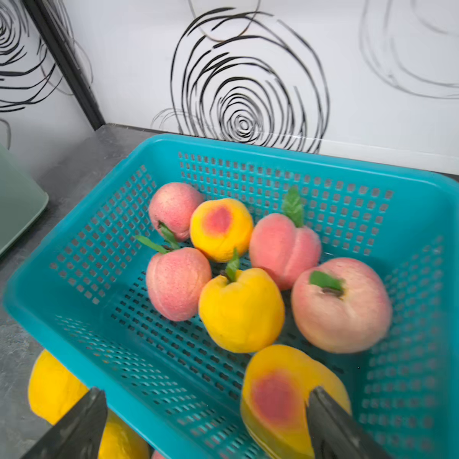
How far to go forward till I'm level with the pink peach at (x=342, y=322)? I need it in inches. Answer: 3.4
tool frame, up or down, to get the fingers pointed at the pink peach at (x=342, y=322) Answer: down
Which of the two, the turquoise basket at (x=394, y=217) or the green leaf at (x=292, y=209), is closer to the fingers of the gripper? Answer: green leaf
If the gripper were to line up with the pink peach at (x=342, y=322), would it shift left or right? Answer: right
